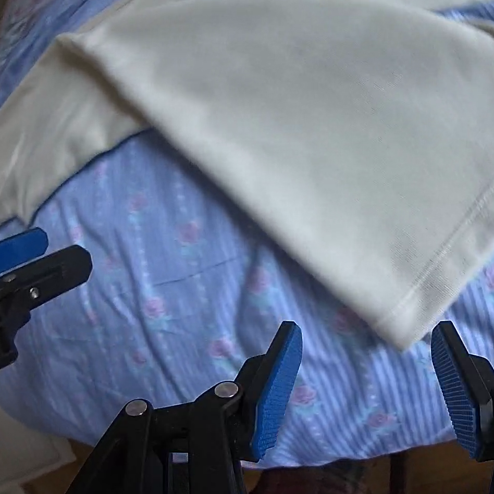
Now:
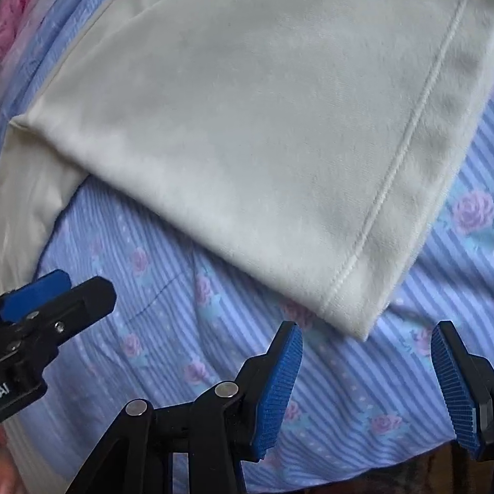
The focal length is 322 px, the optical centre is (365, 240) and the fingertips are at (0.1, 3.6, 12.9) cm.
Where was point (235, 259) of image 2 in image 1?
[310, 265]
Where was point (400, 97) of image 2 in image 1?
[475, 178]
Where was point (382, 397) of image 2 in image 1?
[388, 397]
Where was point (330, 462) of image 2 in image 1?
[319, 447]
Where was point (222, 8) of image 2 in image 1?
[349, 37]
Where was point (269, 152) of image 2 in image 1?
[363, 187]
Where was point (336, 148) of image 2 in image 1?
[416, 202]
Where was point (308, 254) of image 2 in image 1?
[377, 279]
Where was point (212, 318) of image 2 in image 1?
[263, 306]
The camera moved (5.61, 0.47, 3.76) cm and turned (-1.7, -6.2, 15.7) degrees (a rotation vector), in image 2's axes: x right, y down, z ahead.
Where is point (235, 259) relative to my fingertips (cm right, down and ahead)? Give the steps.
In image 1: (310, 265)
Lens distortion: small
With the camera's turn undone = (310, 265) rotated by (1.7, 6.2, -15.7) degrees = (352, 264)
Shift in x = 352 - 235 = 117 px
Pixels from centre = 352 - 365 = -13 px
Depth = (focal length · move right - pixels from centre · move ahead) / shift = (322 · 5.61 - (-13) · 3.76) / 117 = (1806.42 - (-48.88)) / 117 = 1855.3 / 117 = 15.9 cm
Right of the camera ≈ -6.8 cm
Down from the camera ≈ 1.0 cm
From the fingertips = (right, down, depth) - fingertips = (-6.8, 1.0, 15.9) - (0.1, 3.6, 12.9) = (-6.9, -2.6, 3.0) cm
Would closing now pinch that exact spot? no
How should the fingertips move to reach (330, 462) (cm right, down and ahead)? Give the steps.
In image 1: (319, 447)
Lens distortion: too large to triangulate
Depth ≈ 18.2 cm
Right of the camera ≈ -2.5 cm
Down from the camera ≈ 15.3 cm
From the fingertips = (right, down, depth) - fingertips = (-2.5, 15.3, 18.2) - (0.1, 3.6, 12.9) = (-2.6, 11.7, 5.3) cm
Would closing now pinch that exact spot? no
